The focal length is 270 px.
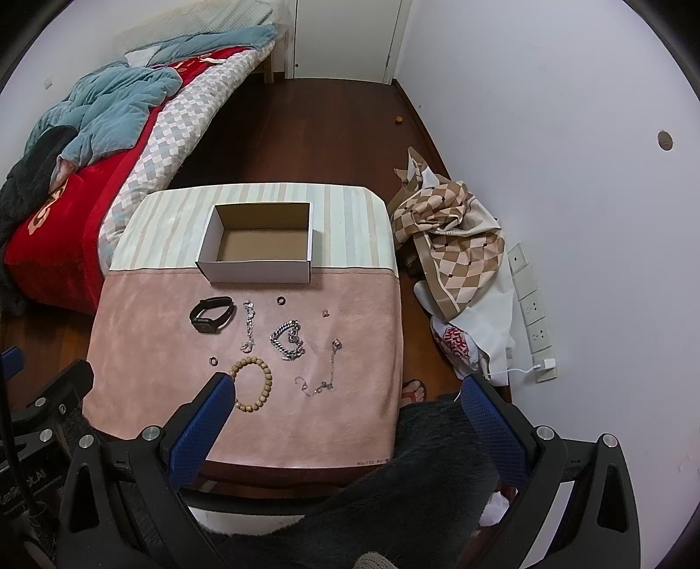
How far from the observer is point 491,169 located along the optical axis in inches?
33.35

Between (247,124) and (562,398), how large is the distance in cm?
200.7

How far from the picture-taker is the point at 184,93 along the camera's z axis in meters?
0.675

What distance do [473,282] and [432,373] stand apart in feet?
1.088

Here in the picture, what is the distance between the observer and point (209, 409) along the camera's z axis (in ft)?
0.263

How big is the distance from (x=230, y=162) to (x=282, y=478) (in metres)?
1.390

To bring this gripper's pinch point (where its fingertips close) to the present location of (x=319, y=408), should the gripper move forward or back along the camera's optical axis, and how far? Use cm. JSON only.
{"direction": "forward", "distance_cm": 23.8}

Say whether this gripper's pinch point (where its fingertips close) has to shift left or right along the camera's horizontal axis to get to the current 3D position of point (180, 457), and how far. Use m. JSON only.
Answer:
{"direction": "left", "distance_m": 0.051}

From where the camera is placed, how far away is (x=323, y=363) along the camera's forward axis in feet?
1.303

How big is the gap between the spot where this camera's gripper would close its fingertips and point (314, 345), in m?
0.284

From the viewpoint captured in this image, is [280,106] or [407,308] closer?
[407,308]

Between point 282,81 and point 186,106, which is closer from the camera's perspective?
point 186,106

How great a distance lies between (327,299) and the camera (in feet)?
1.448

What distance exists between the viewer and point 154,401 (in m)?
0.328

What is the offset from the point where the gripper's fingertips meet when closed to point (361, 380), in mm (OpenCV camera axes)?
(18, 89, 264)

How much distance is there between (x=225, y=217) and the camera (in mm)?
440

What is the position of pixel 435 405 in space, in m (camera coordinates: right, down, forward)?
(0.143, 0.177, 0.400)

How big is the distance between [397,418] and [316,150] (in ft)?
4.377

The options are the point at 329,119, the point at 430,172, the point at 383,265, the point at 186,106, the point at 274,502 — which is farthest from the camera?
the point at 329,119

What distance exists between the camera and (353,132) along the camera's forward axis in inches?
55.26

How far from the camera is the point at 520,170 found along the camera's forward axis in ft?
2.255

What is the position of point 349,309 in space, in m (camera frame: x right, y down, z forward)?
(0.002, 0.021, 0.438)

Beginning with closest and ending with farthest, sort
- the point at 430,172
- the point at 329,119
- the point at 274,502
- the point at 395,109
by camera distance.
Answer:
the point at 274,502, the point at 430,172, the point at 329,119, the point at 395,109

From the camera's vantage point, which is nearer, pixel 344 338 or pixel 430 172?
pixel 344 338

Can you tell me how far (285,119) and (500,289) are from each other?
5.075ft

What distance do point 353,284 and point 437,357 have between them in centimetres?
56.8

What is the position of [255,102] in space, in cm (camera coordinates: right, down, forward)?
(-67.2, -140.9, 149.6)
